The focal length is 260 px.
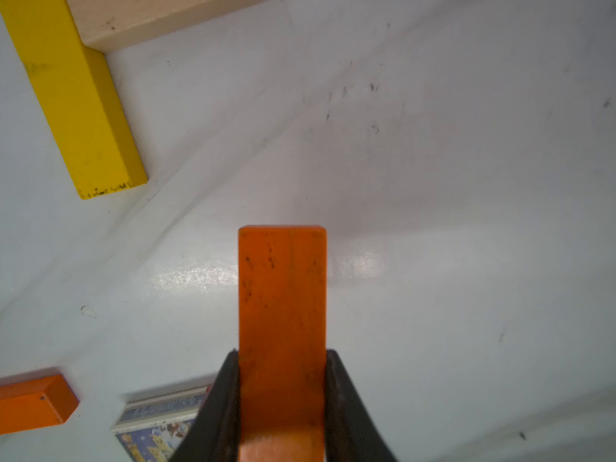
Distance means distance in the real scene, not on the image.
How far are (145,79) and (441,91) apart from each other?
0.450 ft

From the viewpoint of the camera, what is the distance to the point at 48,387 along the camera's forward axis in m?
0.158

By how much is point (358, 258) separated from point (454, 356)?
86 mm

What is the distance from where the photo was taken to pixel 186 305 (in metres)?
0.152

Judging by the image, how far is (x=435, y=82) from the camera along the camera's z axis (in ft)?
0.395

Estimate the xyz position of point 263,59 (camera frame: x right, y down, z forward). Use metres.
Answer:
(-0.021, -0.072, 0.113)

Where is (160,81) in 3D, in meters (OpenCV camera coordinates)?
(-0.070, -0.066, 0.113)

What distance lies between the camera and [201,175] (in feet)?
0.419

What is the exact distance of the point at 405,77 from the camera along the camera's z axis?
0.391 feet

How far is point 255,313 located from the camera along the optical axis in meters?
0.081

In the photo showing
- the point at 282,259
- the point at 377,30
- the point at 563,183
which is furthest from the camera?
the point at 563,183

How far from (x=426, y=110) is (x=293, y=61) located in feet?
0.211

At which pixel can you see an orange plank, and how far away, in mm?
(282, 288), 81 mm

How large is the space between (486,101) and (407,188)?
47mm

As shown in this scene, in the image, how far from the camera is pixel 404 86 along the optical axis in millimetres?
120

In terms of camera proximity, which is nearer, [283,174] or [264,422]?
[264,422]

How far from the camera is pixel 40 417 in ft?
0.525

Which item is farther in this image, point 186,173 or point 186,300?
point 186,300
